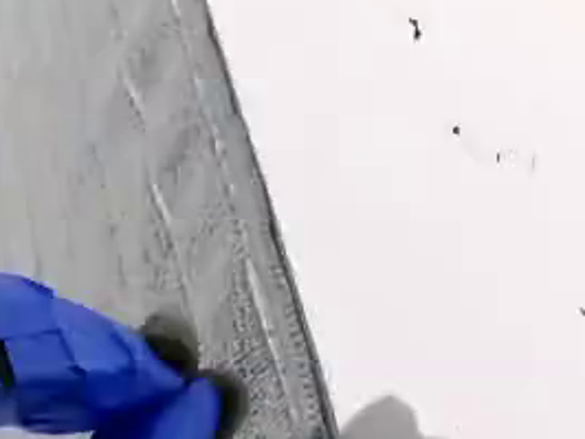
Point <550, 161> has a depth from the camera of 13cm.
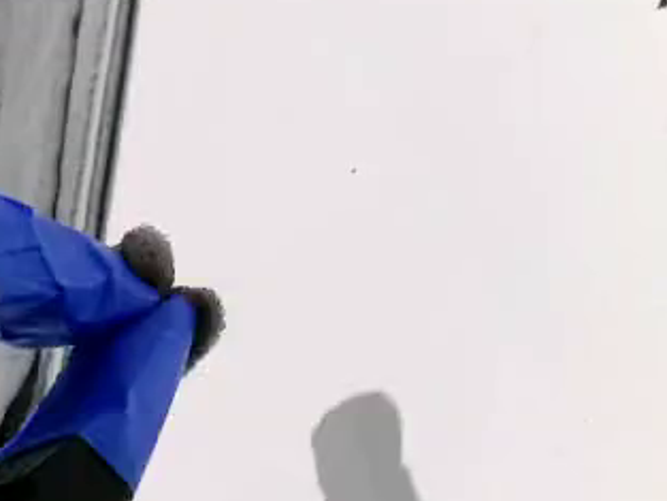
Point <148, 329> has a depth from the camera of 12cm.
